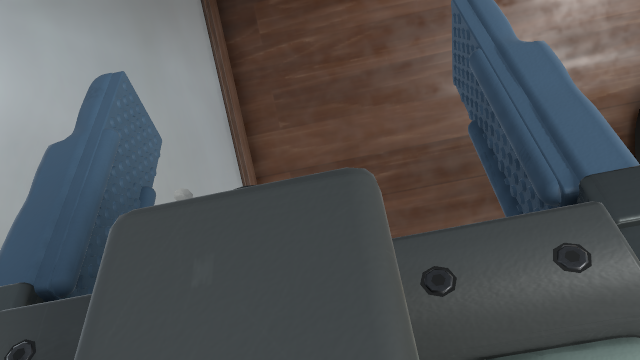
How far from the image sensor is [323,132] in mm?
1167

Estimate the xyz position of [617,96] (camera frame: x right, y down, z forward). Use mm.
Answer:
(652, -183, 1119)

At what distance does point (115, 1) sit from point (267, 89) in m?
0.541

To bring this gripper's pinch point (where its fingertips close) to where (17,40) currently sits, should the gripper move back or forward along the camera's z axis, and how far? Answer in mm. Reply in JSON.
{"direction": "forward", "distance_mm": 271}

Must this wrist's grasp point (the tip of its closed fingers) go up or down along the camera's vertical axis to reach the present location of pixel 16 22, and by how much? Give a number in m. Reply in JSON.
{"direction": "up", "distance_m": 0.100}

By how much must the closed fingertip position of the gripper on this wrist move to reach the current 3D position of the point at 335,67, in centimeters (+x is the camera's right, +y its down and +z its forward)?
(4.3, -22.0, 99.1)

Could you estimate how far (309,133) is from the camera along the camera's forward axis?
1.169m

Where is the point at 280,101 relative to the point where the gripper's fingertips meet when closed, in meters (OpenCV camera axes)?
(-0.082, -0.147, 1.008)

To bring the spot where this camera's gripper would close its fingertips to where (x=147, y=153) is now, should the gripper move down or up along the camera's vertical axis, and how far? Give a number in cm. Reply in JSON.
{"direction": "down", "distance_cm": 2.4}

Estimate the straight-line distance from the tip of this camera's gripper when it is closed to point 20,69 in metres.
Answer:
0.364

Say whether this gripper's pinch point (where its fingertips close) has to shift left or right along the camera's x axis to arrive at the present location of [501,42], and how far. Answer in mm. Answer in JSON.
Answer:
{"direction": "right", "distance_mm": 51}

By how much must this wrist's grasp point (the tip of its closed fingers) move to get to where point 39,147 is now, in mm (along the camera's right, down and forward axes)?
(-226, 5, 272)

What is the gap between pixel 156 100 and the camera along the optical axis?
27.90 inches

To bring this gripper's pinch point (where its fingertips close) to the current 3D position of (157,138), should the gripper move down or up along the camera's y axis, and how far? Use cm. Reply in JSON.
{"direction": "down", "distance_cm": 1.9}

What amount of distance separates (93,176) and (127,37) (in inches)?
23.50

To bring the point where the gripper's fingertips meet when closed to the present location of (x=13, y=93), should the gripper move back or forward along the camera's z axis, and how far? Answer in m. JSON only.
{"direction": "forward", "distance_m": 0.252}

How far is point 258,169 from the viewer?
1187 millimetres

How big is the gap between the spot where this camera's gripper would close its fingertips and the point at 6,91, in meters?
0.342

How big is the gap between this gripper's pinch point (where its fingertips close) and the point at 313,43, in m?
1.023

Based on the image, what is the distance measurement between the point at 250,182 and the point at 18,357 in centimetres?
105.4
